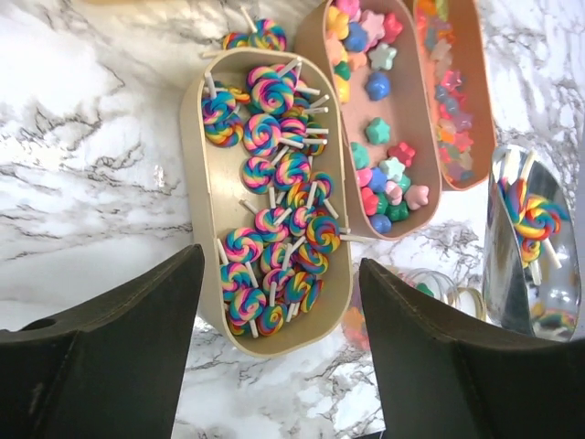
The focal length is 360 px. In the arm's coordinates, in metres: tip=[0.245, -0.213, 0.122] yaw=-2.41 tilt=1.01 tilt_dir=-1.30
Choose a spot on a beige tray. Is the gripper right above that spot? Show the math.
Beige tray: at (220, 206)
Going straight down, the gripper lands at: (218, 256)
Gap right in the picture: about 0.018 m
Gap up in the picture: about 0.029 m
Picture right, in the arm's axes = (cos(yaw), sin(yaw)) = (cos(-2.41), sin(-2.41)) = (-0.744, -0.668)
Picture up, in the arm's axes = (-sin(yaw), cos(yaw)) = (0.668, -0.744)
Move = gap right * picture right + gap up * picture up = 0.018 * (-0.744, -0.668) + 0.029 * (0.668, -0.744) = (0.006, -0.034) m
Goal = tip + move = (0.245, -0.213) + (0.006, -0.034) = (0.251, -0.247) m
Length of the move = sqrt(0.006^2 + (-0.034)^2) = 0.035 m
Lined up (within 0.02 m)? 0.035 >= 0.02, so no
